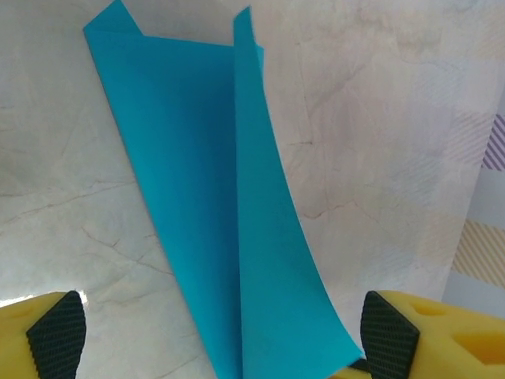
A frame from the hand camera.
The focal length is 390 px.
> To line the hand up with the layered teal paper at 187,101, how far left or right, and how far up or down, in millimetres?
left: 13 mm / up: 26 mm
> Give the along-axis distance from the fingertip plane to the layered teal paper at 187,101. Use millimetres.
around 81 mm
